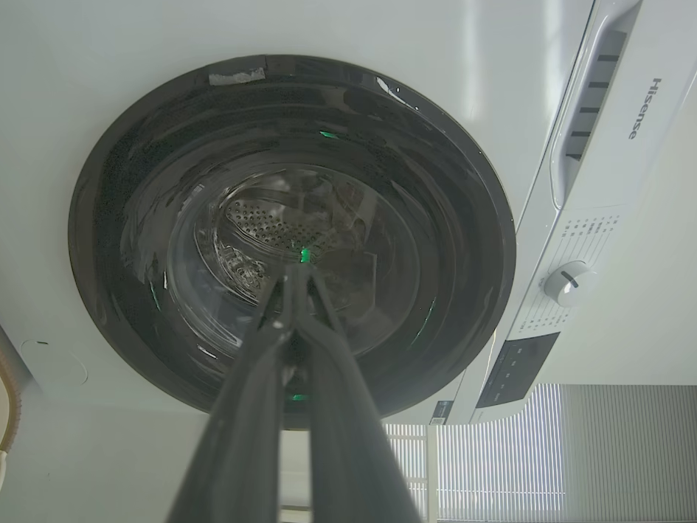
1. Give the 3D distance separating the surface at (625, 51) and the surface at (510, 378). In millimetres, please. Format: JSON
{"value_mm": 473}
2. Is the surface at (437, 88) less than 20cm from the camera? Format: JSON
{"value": false}
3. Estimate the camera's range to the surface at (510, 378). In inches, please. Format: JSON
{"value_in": 24.5}
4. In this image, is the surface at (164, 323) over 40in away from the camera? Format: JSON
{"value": false}
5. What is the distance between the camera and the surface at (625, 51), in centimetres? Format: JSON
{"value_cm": 34.7}
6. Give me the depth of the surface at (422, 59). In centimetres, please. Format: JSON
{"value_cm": 31.4}
